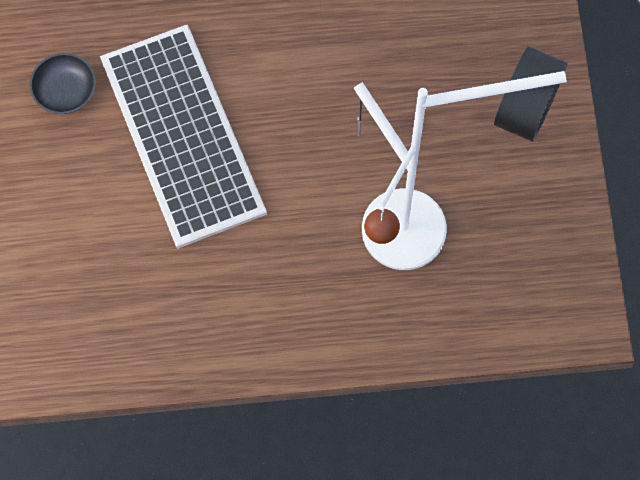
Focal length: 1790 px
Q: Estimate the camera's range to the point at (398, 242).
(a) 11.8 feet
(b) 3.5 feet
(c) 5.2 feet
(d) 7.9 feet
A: d
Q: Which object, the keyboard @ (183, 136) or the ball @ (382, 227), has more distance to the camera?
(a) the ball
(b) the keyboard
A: b
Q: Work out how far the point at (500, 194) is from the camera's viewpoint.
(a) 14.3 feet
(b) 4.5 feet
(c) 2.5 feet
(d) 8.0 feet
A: d
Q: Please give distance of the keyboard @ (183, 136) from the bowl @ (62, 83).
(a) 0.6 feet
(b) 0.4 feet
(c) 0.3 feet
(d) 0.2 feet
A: a
